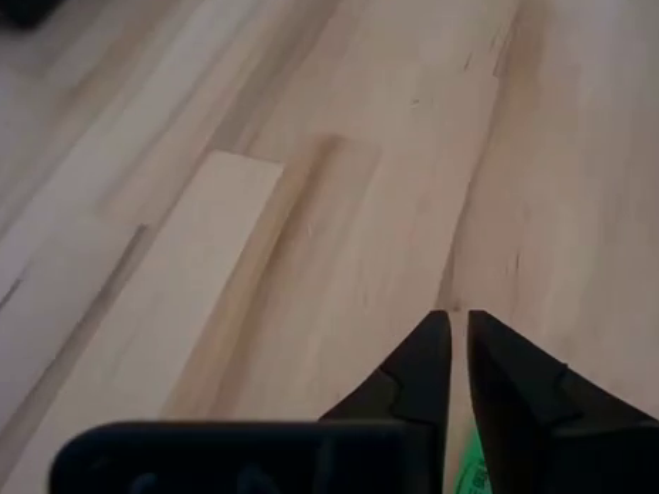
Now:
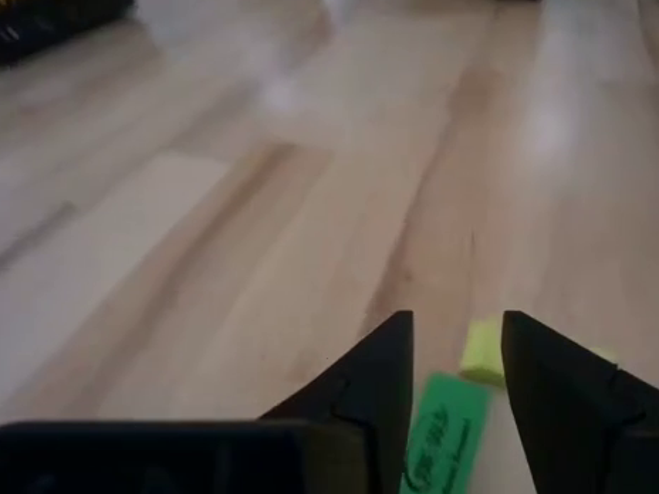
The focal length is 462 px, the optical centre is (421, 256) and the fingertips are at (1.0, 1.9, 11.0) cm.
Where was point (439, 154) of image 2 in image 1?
[488, 143]
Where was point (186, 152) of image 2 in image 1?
[237, 150]
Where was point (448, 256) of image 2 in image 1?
[494, 278]
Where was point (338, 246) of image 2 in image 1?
[394, 271]
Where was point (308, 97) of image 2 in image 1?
[348, 68]
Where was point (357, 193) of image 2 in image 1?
[408, 203]
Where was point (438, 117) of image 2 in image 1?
[486, 86]
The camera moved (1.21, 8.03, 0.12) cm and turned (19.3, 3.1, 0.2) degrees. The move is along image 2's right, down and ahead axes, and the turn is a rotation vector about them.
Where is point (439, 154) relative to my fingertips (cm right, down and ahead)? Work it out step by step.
Match in image 1: (488, 143)
Lens distortion: small
Without the rotation = (488, 143) rotated by (-19.3, -3.1, -0.2) degrees = (461, 301)
Disparity in y = 301 - 154 = 147 px
Pixels from centre = 301 - 256 = 45 px
Depth = (focal length · move down - pixels from centre · move ahead) / disparity = (462 · 8.03 - 45 · 0.12) / 147 = (3709.86 - 5.4) / 147 = 3704.46 / 147 = 25.2 cm
Right of the camera = (x - centre x) · depth / focal length = (439 - 421) · 25.2 / 462 = 1.0 cm
Down from the camera = (y - centre y) · depth / focal length = (154 - 256) · 25.2 / 462 = -5.6 cm
From the fingertips = (right, down, depth) - fingertips = (1.0, -5.6, 25.2) - (1.0, 1.9, 11.0) = (0.0, -7.5, 14.2) cm
Between the fingers? no
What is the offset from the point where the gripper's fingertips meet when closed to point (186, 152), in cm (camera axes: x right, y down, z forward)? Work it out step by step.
Match in image 1: (237, 150)
Lens distortion: small
Without the rotation = (237, 150) rotated by (-19.3, -3.1, -0.2) degrees = (211, 308)
Disparity in y = 308 - 152 = 156 px
Pixels from centre = 308 - 256 = 52 px
Depth = (focal length · move down - pixels from centre · move ahead) / disparity = (462 · 8.03 - 52 · 0.12) / 156 = (3709.86 - 6.24) / 156 = 3703.62 / 156 = 23.7 cm
Right of the camera ≈ -12.2 cm
Down from the camera ≈ -5.4 cm
From the fingertips = (right, down, depth) - fingertips = (-12.2, -5.4, 23.7) - (1.0, 1.9, 11.0) = (-13.2, -7.3, 12.7) cm
Between the fingers? no
